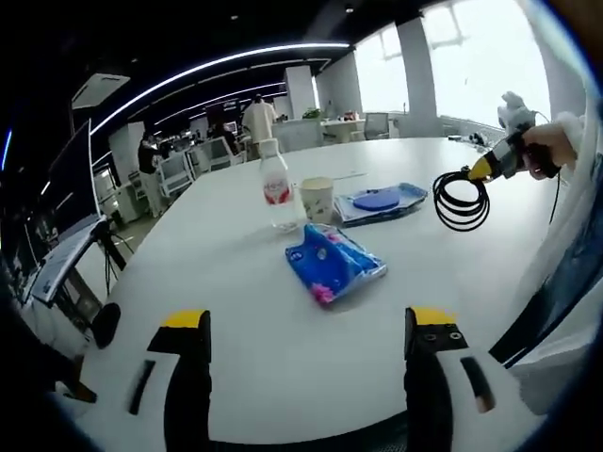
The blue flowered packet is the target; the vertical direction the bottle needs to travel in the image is down.
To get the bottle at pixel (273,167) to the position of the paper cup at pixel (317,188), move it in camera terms 0.076 m to the right, 0.030 m down and 0.050 m forward.
